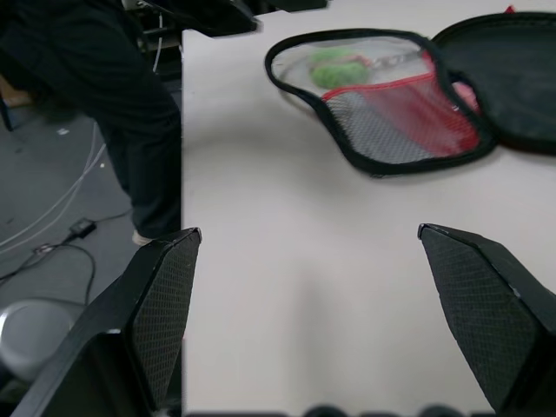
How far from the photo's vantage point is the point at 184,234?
0.09 m

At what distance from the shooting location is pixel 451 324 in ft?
0.28

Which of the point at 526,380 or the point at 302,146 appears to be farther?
the point at 302,146

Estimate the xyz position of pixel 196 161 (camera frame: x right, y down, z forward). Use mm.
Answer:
(-60, -37, 270)

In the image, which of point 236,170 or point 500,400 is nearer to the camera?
point 500,400

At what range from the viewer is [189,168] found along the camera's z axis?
26.5cm

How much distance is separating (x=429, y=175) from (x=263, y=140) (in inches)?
4.97

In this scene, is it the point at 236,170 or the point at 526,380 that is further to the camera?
the point at 236,170

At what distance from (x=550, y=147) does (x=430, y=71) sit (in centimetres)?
12.7

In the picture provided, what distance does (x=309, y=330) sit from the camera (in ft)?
0.53

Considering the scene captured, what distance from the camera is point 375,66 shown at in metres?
0.33

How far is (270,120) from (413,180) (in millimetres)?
130

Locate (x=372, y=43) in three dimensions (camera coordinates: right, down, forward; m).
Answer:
(0.103, -0.172, 0.355)

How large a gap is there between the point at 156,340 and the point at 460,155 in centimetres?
23.1

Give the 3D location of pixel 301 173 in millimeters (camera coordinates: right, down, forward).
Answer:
(20, -25, 243)

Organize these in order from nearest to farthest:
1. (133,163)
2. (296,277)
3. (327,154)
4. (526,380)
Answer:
(526,380) → (296,277) → (327,154) → (133,163)

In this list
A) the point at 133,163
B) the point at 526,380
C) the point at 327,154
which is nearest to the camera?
the point at 526,380

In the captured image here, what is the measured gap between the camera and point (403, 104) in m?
0.28

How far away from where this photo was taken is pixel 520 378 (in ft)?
0.20

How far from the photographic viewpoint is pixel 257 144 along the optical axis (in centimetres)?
27.3

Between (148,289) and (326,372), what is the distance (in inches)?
4.20

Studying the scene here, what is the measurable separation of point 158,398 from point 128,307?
0.85 inches

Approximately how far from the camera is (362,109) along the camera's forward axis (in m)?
0.28
